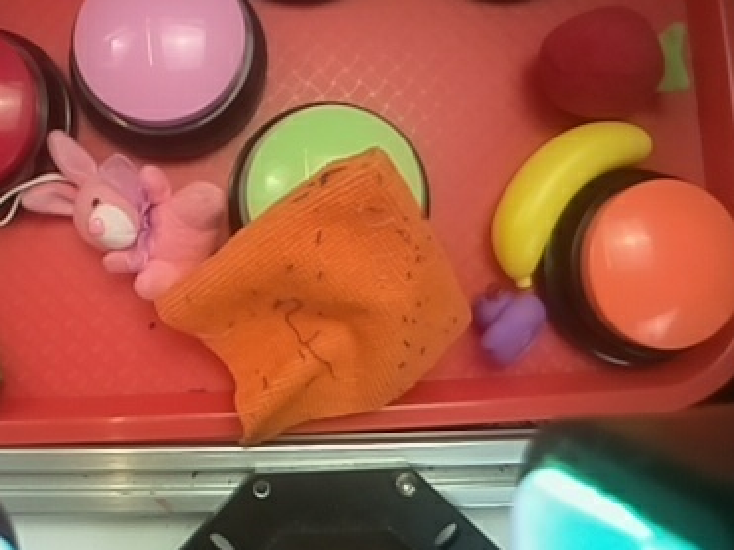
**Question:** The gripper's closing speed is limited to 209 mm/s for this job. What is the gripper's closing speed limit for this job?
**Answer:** The gripper's closing speed limit is 209 mm/s.

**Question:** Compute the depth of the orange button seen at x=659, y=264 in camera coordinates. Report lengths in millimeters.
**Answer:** 277 mm or so.

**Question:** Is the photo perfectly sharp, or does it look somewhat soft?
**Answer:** The photo looks somewhat soft, with fine details a little blurred.

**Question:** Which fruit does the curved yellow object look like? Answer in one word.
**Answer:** Banana

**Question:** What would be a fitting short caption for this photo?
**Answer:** Toys and colorful buttons on a tray

